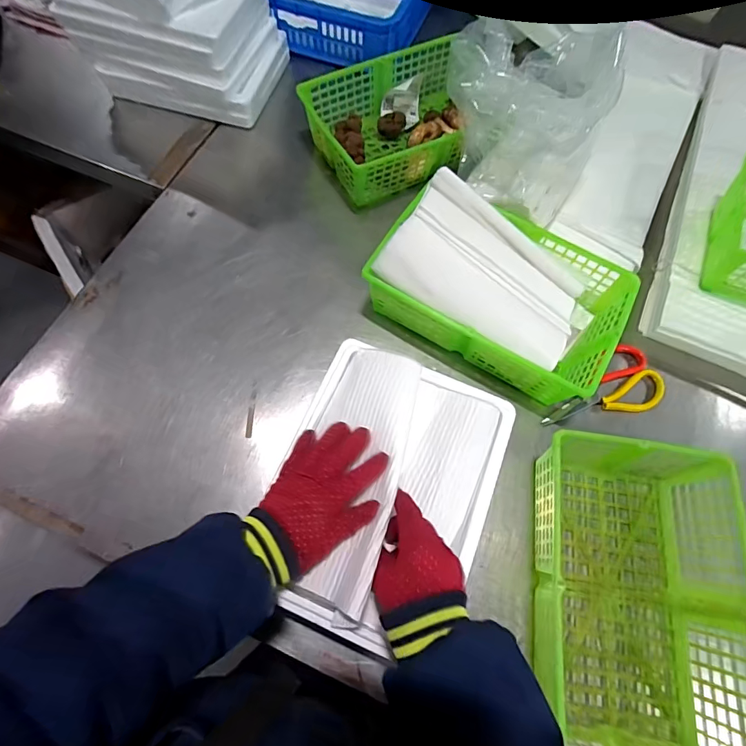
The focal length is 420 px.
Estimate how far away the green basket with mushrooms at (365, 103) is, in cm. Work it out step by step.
Opposite edges: (295, 88), (454, 36)
Real size ≈ 30.7 cm
Size in the image = √((454 - 295)² + (88 - 36)²) = 167 px
Distance from the camera = focal length × real size / size in the image = 420 × 30.7 / 167 = 77.2 cm
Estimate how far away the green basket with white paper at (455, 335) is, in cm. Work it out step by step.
Opposite edges: (381, 241), (613, 356)
Real size ≈ 38.3 cm
Size in the image = √((613 - 381)² + (356 - 241)²) = 259 px
Distance from the camera = focal length × real size / size in the image = 420 × 38.3 / 259 = 62.1 cm
